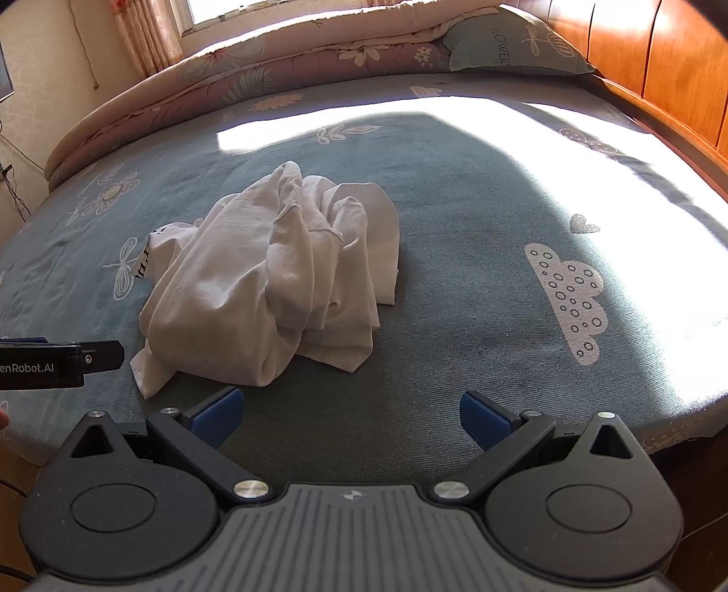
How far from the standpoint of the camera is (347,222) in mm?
241

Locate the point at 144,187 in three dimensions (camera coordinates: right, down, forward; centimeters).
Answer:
(-41.7, -25.4, 55.9)

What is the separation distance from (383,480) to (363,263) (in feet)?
0.472

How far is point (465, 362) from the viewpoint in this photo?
234 mm

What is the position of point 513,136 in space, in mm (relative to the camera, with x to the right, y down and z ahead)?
(258, -282, 446)

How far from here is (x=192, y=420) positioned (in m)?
0.091

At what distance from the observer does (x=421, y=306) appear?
0.885 feet

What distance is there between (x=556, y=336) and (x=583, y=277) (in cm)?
7.8

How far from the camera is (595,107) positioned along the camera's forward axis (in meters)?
0.541

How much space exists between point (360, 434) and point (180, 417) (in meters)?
0.146

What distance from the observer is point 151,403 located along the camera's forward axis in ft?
0.826

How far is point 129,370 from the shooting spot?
0.278 m

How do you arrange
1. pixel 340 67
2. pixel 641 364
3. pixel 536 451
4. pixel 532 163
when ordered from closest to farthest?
pixel 536 451
pixel 641 364
pixel 532 163
pixel 340 67

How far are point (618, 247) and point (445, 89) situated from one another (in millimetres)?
588

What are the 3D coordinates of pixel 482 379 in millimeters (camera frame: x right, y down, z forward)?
(92, 46, 224)

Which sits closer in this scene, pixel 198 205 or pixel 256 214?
pixel 256 214

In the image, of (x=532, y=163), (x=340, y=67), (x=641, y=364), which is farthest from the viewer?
(x=340, y=67)

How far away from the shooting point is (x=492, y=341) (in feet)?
0.787

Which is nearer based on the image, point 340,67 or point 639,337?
point 639,337

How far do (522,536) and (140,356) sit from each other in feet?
1.082

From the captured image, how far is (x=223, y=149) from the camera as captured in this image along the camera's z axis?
590 millimetres

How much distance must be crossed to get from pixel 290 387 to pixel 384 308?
98 mm

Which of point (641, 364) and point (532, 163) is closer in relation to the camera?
point (641, 364)
